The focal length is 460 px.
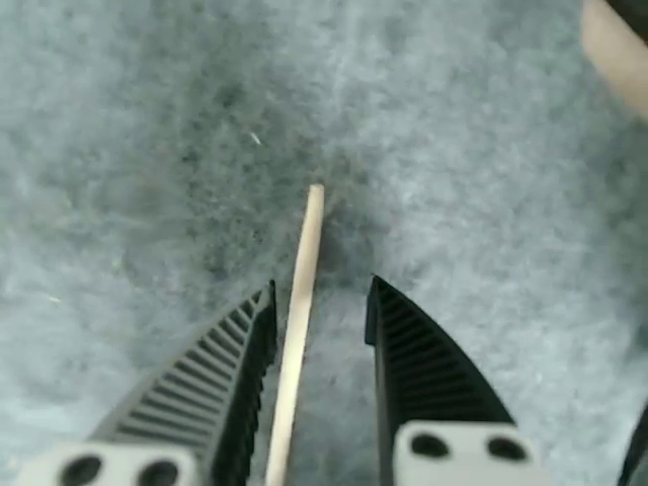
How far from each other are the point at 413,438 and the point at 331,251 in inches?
2.52

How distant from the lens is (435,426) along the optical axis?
77mm

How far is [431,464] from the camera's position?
6.9 centimetres

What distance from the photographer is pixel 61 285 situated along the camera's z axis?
13.6 centimetres

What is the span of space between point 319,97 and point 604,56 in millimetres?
68

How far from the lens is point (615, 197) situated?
119mm

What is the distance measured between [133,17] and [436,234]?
0.307 ft

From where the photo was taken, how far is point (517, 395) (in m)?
0.137

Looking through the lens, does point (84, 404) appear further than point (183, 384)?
Yes

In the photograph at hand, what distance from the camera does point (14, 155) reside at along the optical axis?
0.408 feet

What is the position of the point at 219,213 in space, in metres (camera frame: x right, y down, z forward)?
(-0.029, -0.009, 0.126)

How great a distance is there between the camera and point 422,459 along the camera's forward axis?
71 millimetres

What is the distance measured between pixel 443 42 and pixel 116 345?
126 mm

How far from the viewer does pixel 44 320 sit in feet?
0.459

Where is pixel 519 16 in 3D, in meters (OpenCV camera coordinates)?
(0.047, -0.054, 0.109)

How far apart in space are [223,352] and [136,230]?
2.05 inches

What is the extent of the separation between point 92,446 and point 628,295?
13.3cm

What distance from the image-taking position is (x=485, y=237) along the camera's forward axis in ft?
0.410

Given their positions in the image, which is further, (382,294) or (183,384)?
(382,294)

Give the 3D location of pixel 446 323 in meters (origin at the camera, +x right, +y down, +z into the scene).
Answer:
(0.036, 0.023, 0.133)
